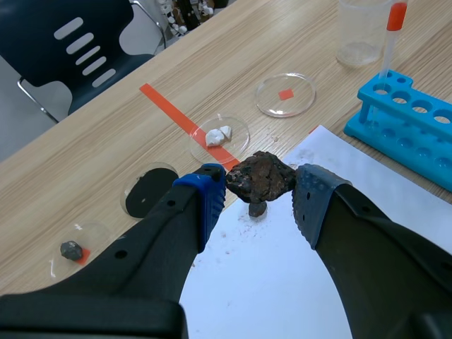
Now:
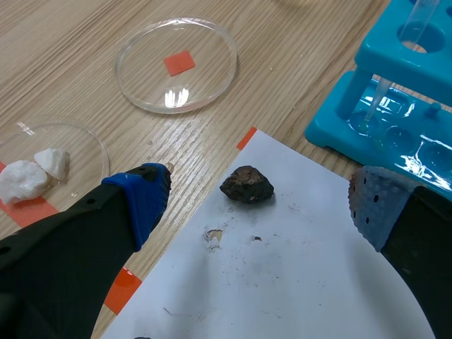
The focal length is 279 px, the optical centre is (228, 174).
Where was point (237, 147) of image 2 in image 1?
[308, 133]
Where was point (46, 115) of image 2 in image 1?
[222, 113]
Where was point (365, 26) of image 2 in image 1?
hidden
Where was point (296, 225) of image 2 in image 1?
[331, 166]
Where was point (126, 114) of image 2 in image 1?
[258, 115]
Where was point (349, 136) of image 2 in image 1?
[363, 131]
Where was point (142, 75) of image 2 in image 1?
[267, 98]
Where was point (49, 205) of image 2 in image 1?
[223, 148]
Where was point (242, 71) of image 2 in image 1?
[317, 100]
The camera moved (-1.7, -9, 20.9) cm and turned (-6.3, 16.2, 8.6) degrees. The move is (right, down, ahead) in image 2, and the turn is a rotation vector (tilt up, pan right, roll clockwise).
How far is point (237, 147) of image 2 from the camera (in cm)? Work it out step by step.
Same point in image 1: (308, 133)
Lens distortion: small
Without the rotation = (308, 133) rotated by (6.3, -16.2, -8.6) degrees = (219, 97)
Shift in y = 97 - 147 = -50 px
Pixels from centre = 97 - 174 = -77 px
Depth = (focal length * move down - pixels from centre * move ahead) / shift = (279 * (-9) - (-77) * 20.9) / (-50) = (-2511 - (-1609.3)) / (-50) = -901.7 / (-50) = 18.0 cm
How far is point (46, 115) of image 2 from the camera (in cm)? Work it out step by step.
Same point in image 1: (222, 113)
Lens distortion: small
Without the rotation = (222, 113) rotated by (6.3, -16.2, -8.6) degrees = (127, 84)
Shift in x = 127 - 46 = 81 px
Pixels from centre = 127 - 228 = -101 px
Depth = (focal length * move right - pixels from centre * move ahead) / shift = (279 * (-1.7) - (-101) * 20.9) / 81 = (-474.3 - (-2110.9)) / 81 = 1636.6 / 81 = 20.2 cm
